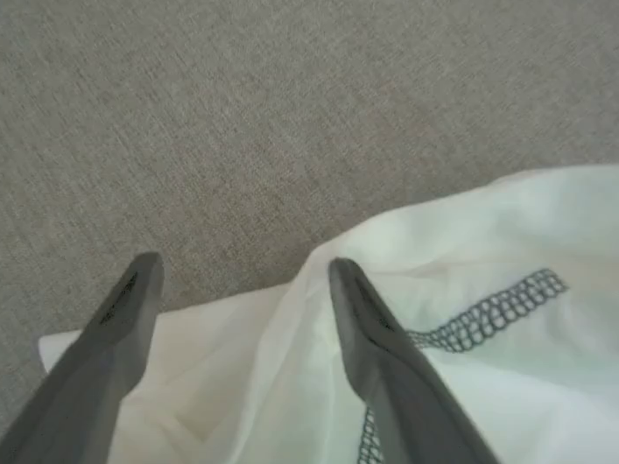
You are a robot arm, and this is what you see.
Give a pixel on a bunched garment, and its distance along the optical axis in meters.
(541, 350), 0.154 metres

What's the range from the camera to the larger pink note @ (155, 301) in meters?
Not in this picture.

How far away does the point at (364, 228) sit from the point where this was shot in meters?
0.140 metres.

